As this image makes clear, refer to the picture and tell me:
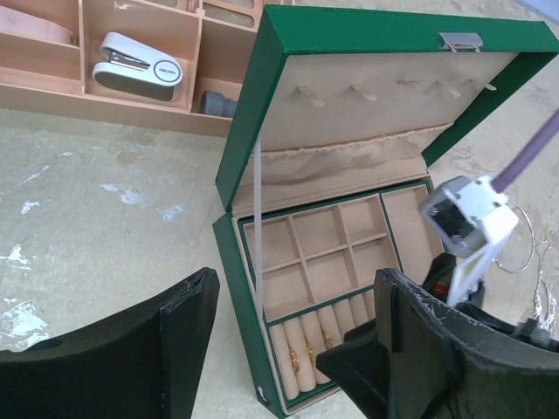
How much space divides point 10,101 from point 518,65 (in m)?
0.398

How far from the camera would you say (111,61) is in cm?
31.0

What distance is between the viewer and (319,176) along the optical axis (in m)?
0.340

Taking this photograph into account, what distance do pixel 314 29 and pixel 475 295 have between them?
184 millimetres

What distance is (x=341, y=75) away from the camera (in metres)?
0.224

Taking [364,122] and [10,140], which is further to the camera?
[10,140]

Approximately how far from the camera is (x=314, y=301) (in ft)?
1.063

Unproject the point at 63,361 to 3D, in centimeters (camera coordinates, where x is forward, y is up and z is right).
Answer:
(6.1, -2.4, -3.3)

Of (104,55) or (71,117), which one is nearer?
(104,55)

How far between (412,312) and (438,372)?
2.3 cm

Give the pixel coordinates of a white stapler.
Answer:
[137,65]

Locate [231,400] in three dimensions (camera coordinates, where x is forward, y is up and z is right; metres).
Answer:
(0.339, -0.171, -0.042)

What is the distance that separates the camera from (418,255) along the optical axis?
15.43 inches

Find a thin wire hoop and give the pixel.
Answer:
[517, 240]

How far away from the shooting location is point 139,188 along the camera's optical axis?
348 millimetres

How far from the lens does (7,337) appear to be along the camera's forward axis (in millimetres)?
297

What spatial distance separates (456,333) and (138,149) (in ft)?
1.083

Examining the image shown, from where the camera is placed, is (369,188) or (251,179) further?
(369,188)

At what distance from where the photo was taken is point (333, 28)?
0.178m
